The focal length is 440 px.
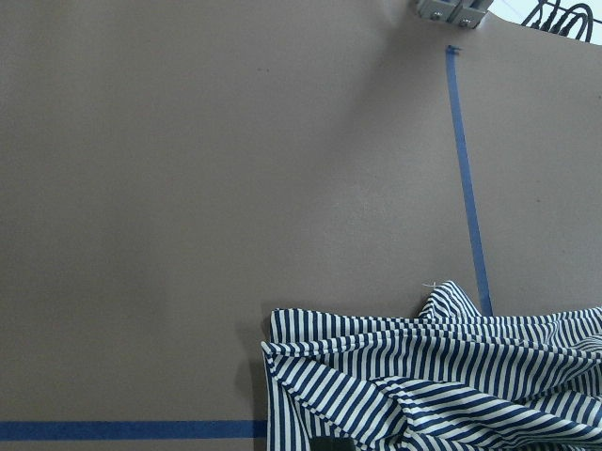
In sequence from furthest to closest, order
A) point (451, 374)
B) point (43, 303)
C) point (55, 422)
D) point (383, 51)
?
point (383, 51) > point (451, 374) > point (43, 303) > point (55, 422)

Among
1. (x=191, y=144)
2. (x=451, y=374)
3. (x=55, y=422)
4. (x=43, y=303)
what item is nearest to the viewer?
(x=55, y=422)

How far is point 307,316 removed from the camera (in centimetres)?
29.4

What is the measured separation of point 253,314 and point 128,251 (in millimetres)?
94

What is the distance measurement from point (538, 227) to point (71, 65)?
16.02 inches

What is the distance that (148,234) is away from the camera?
299 millimetres

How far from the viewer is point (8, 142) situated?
0.30 metres

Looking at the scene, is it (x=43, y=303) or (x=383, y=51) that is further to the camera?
(x=383, y=51)

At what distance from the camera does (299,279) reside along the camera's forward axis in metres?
0.31

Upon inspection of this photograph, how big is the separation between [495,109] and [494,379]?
10.09 inches

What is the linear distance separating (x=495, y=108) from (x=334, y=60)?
16.6cm

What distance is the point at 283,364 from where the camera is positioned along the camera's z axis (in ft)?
0.92

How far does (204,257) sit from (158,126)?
0.11m

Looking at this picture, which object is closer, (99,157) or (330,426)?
(330,426)

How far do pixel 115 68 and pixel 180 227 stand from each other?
14.0 cm

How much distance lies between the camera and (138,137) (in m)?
0.32

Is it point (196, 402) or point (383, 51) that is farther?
point (383, 51)

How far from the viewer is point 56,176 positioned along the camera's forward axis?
0.30 m

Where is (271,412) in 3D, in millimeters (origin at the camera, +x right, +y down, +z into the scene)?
(-19, 114, 271)

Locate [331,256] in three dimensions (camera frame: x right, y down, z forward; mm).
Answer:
(22, 22, 325)

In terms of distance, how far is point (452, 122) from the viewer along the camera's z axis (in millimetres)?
405

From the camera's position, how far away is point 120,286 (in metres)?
0.28

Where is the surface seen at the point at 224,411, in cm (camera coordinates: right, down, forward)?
(-4.8, 11.4, 27.3)
